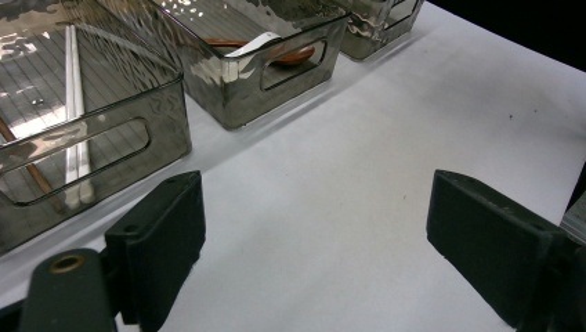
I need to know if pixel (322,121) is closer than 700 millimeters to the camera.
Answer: yep
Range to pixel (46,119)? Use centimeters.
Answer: about 25.4 centimeters
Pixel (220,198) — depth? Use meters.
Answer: about 0.233 meters
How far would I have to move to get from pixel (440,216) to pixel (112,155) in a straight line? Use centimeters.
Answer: about 24.2 centimeters
